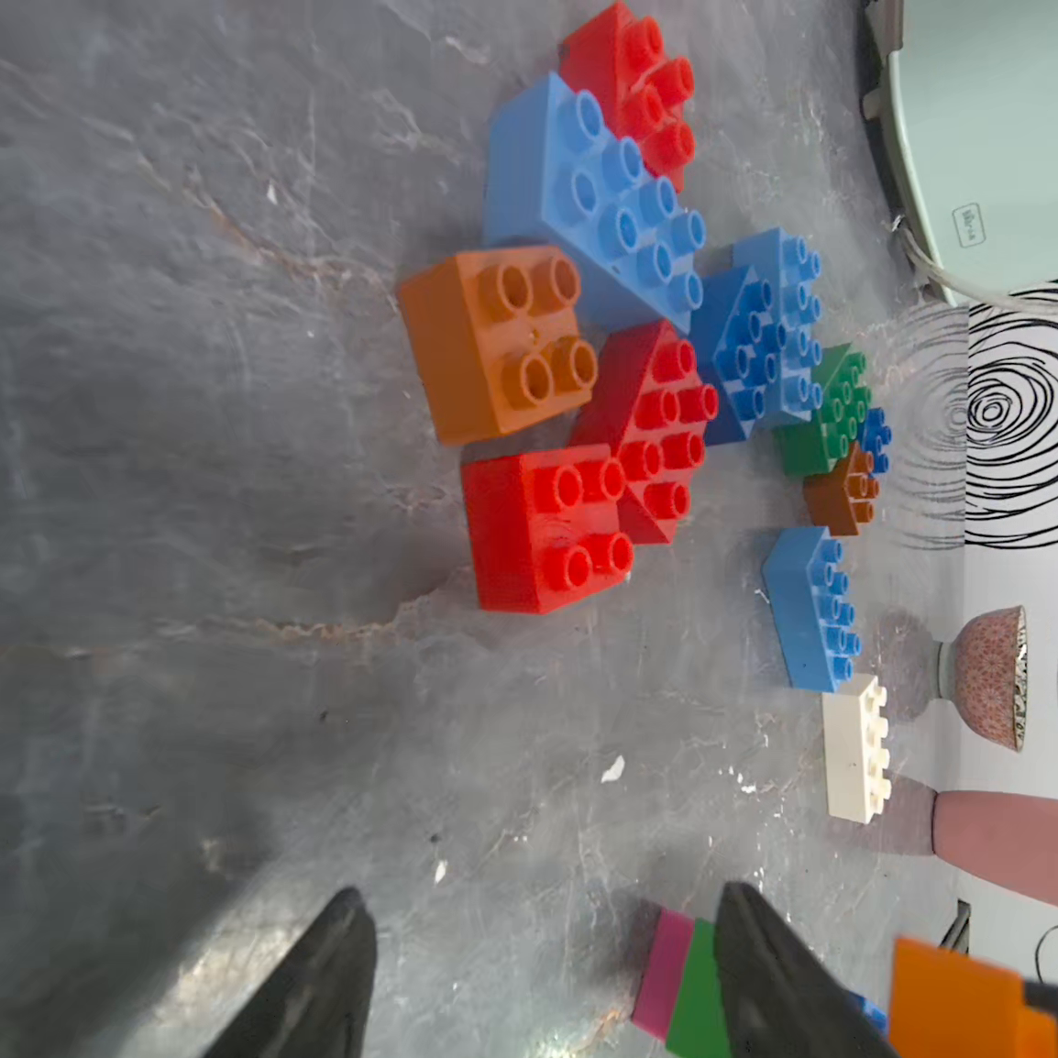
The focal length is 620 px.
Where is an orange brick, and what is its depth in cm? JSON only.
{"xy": [502, 357], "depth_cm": 11.9}
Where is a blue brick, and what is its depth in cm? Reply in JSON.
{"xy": [576, 192], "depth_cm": 13.1}
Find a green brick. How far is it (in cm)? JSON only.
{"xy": [698, 1041], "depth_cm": 17.2}
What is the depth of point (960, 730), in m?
0.639
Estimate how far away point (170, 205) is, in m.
0.093
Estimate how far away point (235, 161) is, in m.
0.100
